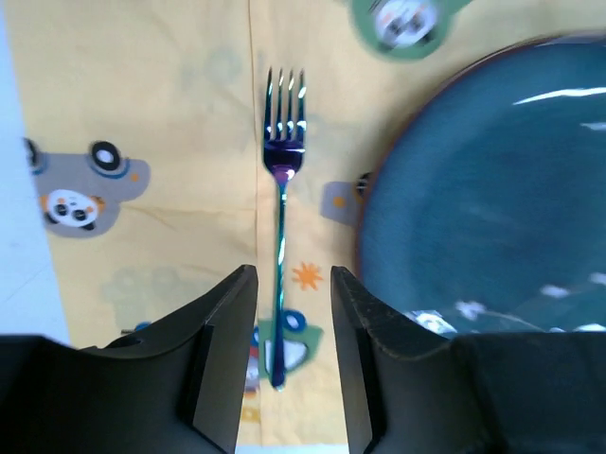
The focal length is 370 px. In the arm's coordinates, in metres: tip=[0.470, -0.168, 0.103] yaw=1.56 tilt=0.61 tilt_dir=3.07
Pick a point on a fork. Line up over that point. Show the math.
Fork: pixel (282, 146)
Spot straight below the gripper: (291, 223)
Offset right in the picture: about -0.003 m
Offset up in the picture: about 0.046 m
Picture right, in the arm's axes = (cos(yaw), sin(yaw)) = (cos(1.56), sin(1.56)) = (0.011, 1.000)
Picture up, in the arm's axes = (-sin(yaw), cos(yaw)) = (-1.000, 0.011)
Move = offset right * picture right + offset up * picture up = -0.003 * (0.011, 1.000) + 0.046 * (-1.000, 0.011) = (-0.046, -0.002) m
Goal = tip + move = (0.470, -0.168) + (-0.046, -0.002) = (0.424, -0.170) m
Distance to move = sqrt((-0.046)^2 + (-0.002)^2) = 0.046 m
Already lined up (within 0.02 m)? 0.046 >= 0.02, so no
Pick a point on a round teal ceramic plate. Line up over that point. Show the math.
Round teal ceramic plate: pixel (483, 229)
Spot straight below the gripper: (291, 223)
Offset right in the picture: about 0.117 m
Offset up in the picture: about -0.005 m
Picture right, in the arm's axes = (cos(yaw), sin(yaw)) = (cos(1.56), sin(1.56)) = (0.011, 1.000)
Picture up, in the arm's axes = (-sin(yaw), cos(yaw)) = (-1.000, 0.011)
Move = offset right * picture right + offset up * picture up = 0.117 * (0.011, 1.000) + (-0.005) * (-1.000, 0.011) = (0.006, 0.117) m
Goal = tip + move = (0.470, -0.168) + (0.006, 0.117) = (0.476, -0.051) m
Distance to move = sqrt(0.006^2 + 0.117^2) = 0.117 m
Already lined up (within 0.02 m)? 0.117 >= 0.02, so no
